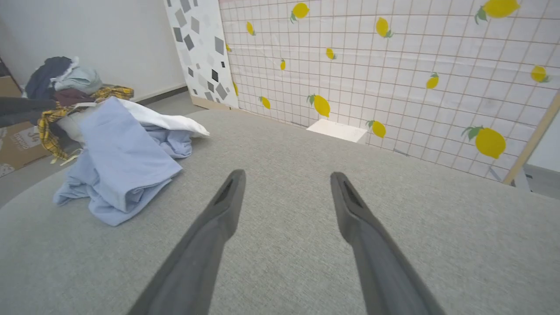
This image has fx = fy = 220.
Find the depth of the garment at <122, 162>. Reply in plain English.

The depth of the garment at <122, 162> is 27.3 cm.

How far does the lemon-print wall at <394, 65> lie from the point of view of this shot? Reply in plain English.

Seen from the camera, the lemon-print wall at <394, 65> lies at a depth of 70.3 cm.

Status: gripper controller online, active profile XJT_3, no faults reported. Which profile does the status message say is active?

XJT_3

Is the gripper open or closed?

Open

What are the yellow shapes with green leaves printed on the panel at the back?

Lemons

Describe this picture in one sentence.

Two dark gripper fingers reach over a grey surface with a heap of cloth on the left and a patterned panel along the back.

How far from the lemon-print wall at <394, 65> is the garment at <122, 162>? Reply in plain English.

A string stretched from the garment at <122, 162> to the lemon-print wall at <394, 65> would measure 78.4 cm.

